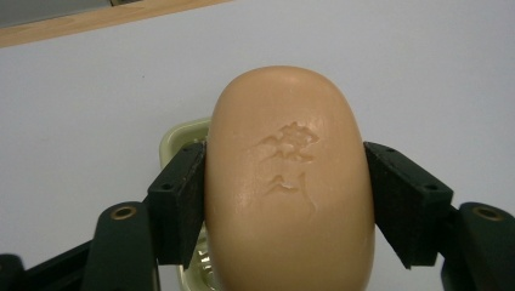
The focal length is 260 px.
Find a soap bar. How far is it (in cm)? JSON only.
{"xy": [288, 209], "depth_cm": 7.3}
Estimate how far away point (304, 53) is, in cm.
26.9
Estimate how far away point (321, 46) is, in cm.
27.5
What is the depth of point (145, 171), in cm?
20.6
